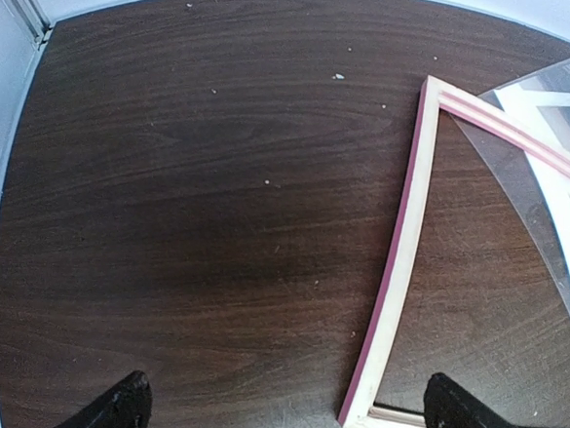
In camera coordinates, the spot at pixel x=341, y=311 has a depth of 240 mm.
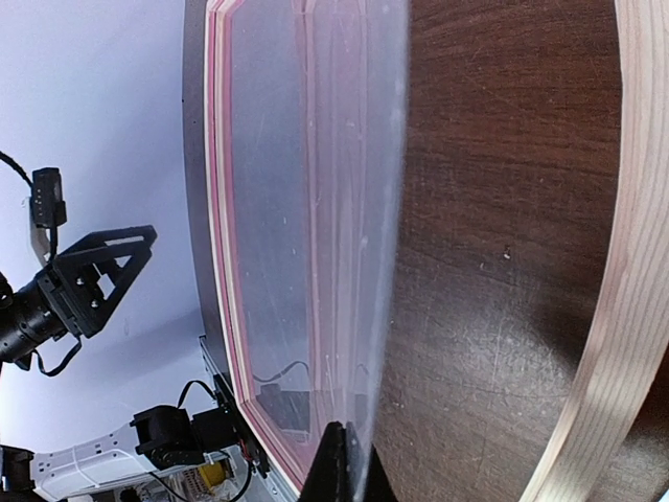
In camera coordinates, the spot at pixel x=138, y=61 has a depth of 473 mm.
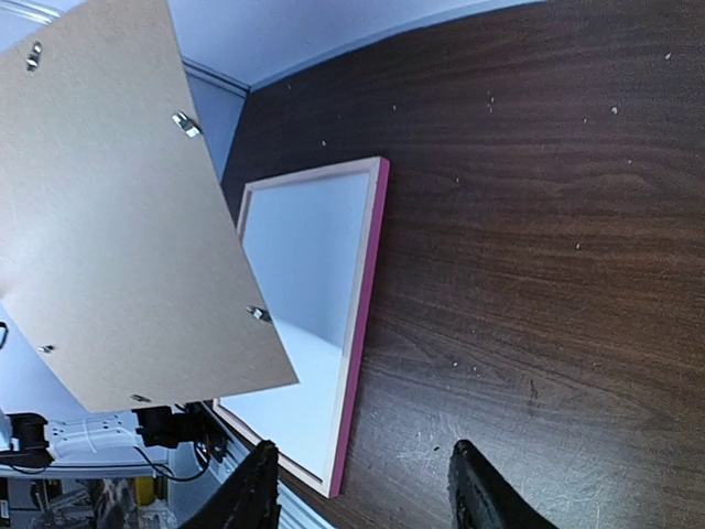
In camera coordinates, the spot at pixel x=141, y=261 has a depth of 275 mm.
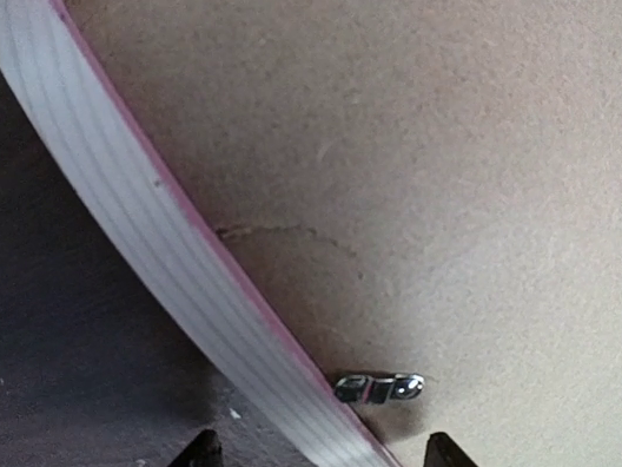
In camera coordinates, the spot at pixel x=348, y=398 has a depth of 97 mm.
